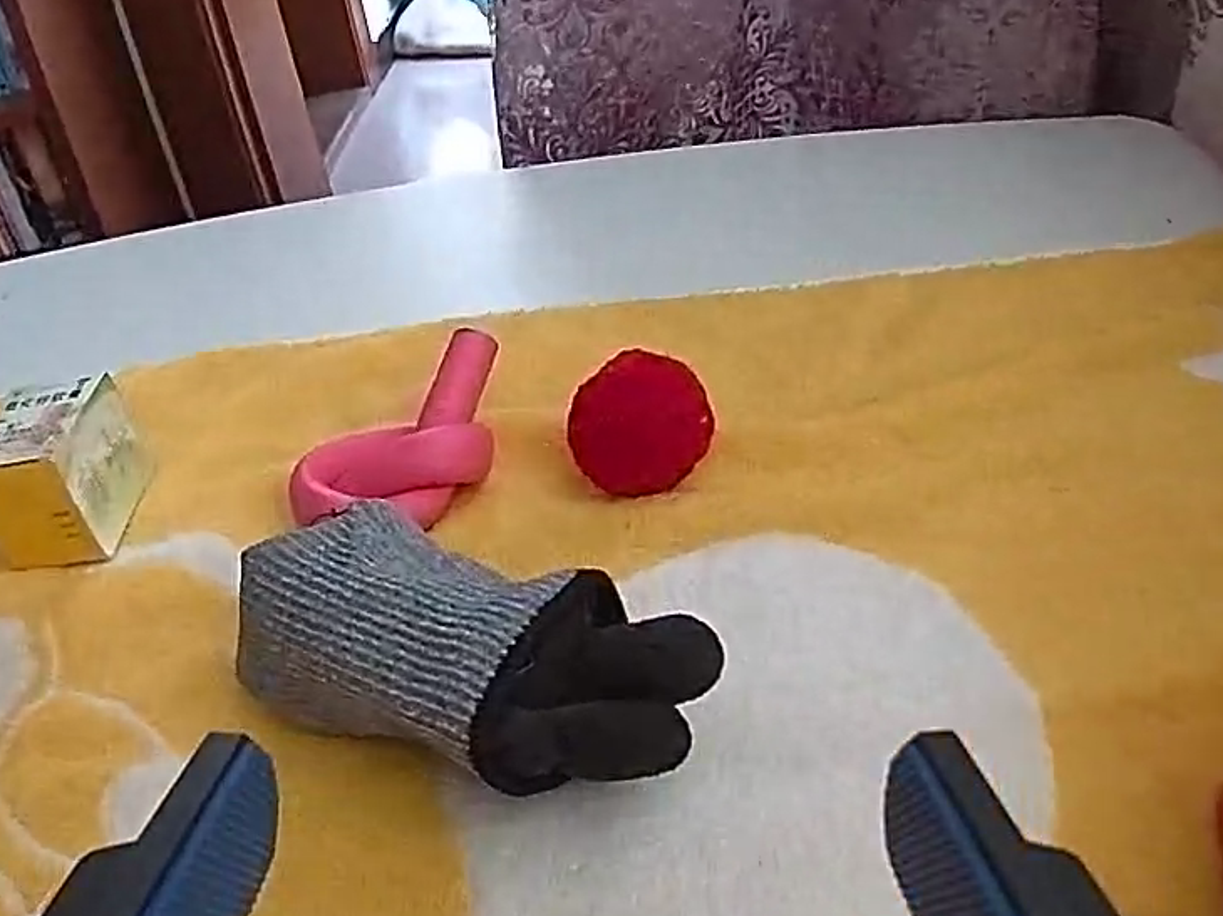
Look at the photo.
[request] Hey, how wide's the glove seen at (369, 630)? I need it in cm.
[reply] Around 4.2cm.
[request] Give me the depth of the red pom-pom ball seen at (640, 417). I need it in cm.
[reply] Around 28.6cm.
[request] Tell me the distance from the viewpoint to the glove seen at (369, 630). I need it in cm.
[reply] Around 22.0cm.
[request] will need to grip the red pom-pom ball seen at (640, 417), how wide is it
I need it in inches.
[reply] Around 1.7in.
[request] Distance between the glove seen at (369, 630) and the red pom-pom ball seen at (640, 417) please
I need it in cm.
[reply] Around 10.4cm.
